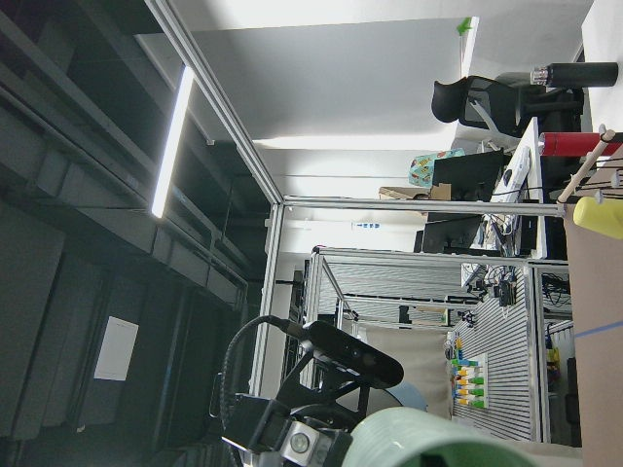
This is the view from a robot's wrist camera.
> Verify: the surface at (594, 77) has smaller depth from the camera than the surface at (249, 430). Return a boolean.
false
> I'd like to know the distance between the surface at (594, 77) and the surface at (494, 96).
1.61 metres
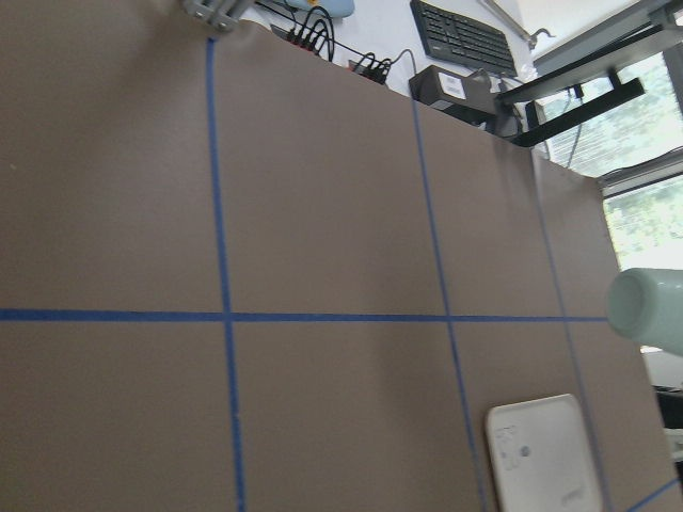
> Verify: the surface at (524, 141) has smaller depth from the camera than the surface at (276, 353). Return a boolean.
false
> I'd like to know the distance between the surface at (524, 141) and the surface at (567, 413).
0.64 metres
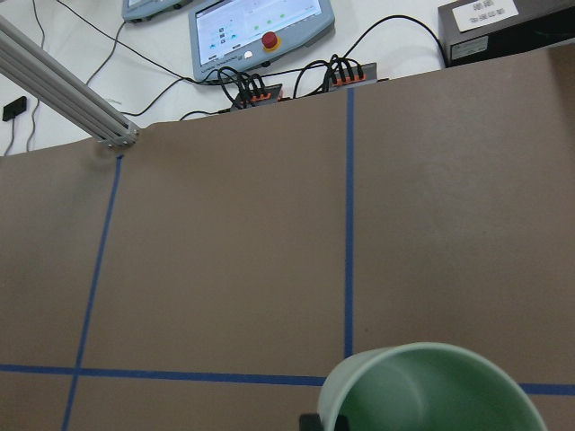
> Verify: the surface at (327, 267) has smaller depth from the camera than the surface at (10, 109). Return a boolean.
true
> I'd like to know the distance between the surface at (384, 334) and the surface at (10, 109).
1.10 metres
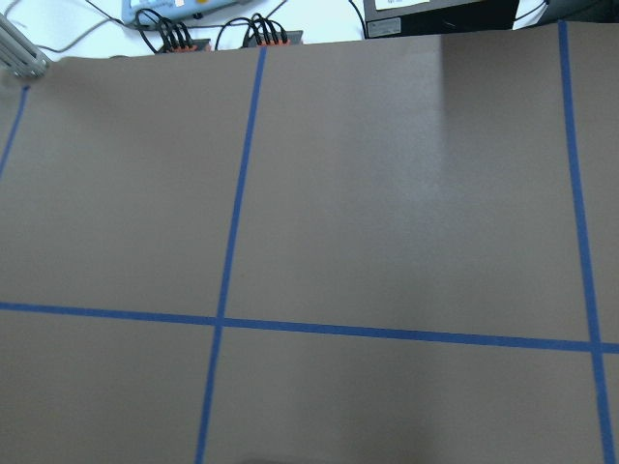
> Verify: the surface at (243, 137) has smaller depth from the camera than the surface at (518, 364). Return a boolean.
false
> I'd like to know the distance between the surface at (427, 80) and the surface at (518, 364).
0.36 metres
